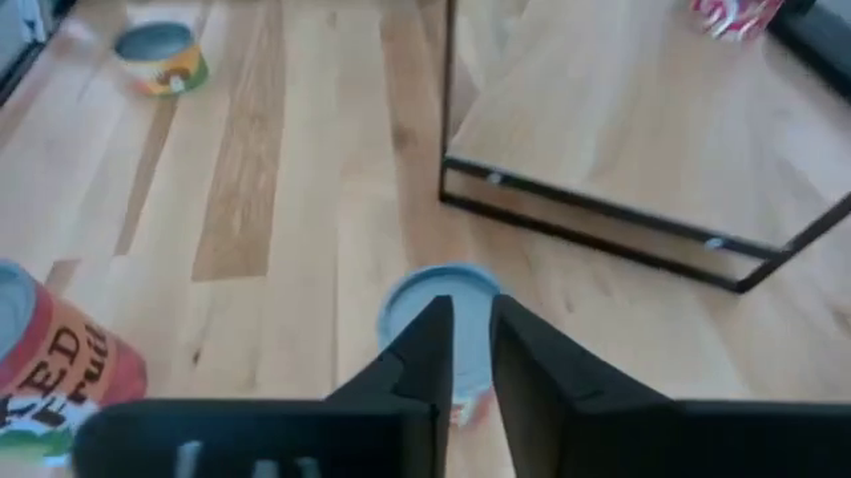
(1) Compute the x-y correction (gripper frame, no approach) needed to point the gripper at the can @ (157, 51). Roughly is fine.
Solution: 24 cm left, 8 cm up
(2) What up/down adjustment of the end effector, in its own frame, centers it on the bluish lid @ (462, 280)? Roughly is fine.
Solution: 3 cm down
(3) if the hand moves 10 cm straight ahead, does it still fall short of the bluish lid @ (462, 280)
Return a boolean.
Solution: false
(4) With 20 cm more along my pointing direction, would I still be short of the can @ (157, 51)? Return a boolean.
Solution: true
